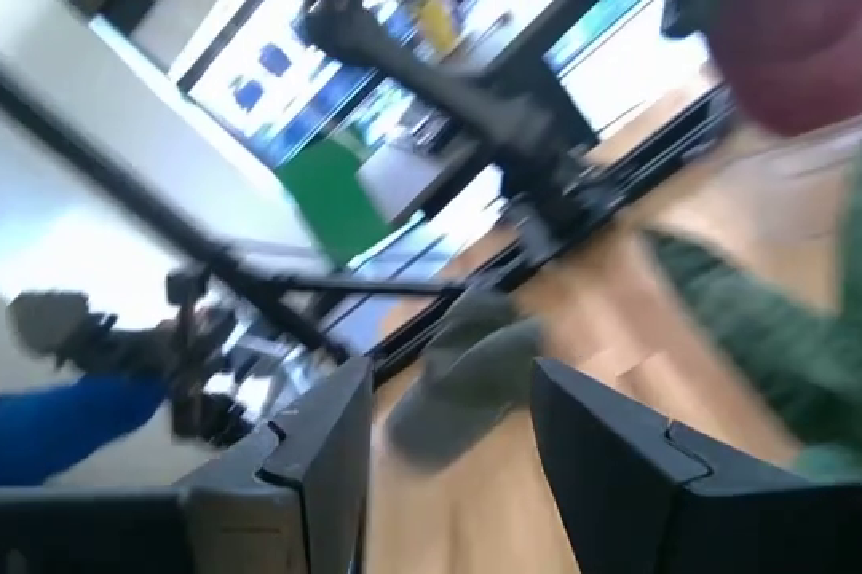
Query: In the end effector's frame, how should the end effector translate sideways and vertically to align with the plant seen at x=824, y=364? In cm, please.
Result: right 13.2 and down 3.1
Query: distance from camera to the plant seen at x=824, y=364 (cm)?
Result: 17.6
